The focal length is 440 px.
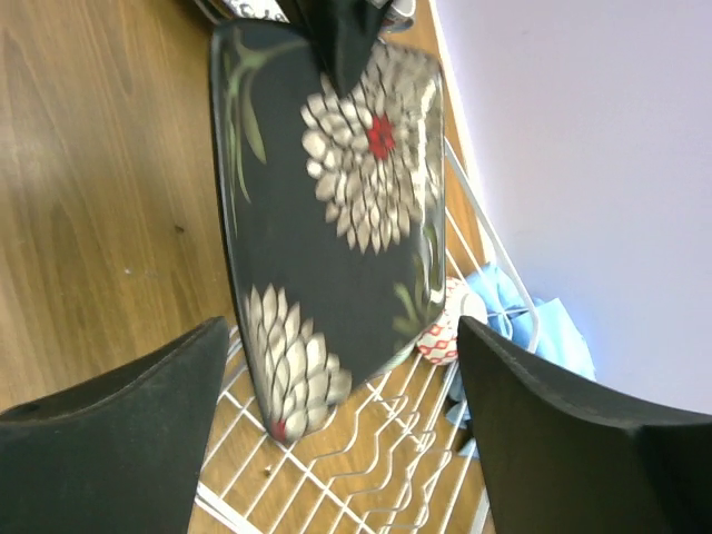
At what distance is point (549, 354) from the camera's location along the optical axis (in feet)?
2.029

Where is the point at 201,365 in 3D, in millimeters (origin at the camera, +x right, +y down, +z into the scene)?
(-45, 27, 124)

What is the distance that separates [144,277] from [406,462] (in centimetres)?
36.8

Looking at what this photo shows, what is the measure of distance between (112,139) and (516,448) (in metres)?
0.362

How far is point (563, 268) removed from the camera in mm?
690

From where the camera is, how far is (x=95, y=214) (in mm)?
322

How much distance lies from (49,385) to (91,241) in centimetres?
10.3

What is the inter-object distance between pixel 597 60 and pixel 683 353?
427 mm

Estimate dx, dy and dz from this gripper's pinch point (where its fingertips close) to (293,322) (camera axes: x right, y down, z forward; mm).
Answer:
(-27, 7, 73)

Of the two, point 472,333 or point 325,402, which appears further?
point 325,402

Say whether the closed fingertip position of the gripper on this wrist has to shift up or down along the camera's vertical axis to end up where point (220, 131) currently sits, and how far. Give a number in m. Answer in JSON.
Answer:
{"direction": "up", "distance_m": 0.073}

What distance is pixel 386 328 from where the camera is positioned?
11.47 inches

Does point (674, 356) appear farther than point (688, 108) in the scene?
Yes

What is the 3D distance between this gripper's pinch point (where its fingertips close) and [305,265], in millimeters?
87

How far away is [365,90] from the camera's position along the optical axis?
249 mm

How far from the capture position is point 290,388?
8.64 inches

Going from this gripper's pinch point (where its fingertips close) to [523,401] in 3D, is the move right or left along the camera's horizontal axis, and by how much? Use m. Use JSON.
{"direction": "right", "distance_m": 0.039}

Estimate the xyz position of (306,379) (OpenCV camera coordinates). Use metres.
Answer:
(-0.028, 0.058, 0.229)

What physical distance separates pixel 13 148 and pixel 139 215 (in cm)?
8.8

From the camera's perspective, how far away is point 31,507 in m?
0.063

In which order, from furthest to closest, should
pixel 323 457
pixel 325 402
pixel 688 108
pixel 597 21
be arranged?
1. pixel 597 21
2. pixel 688 108
3. pixel 323 457
4. pixel 325 402

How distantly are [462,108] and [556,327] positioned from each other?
0.397 metres

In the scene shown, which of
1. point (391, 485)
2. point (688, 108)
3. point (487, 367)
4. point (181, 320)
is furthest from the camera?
point (688, 108)

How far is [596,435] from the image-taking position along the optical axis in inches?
2.39

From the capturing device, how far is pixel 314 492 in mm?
425

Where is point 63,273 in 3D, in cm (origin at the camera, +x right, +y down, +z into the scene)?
(-20.7, 0.3, 30.3)

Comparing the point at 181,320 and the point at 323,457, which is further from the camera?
the point at 323,457
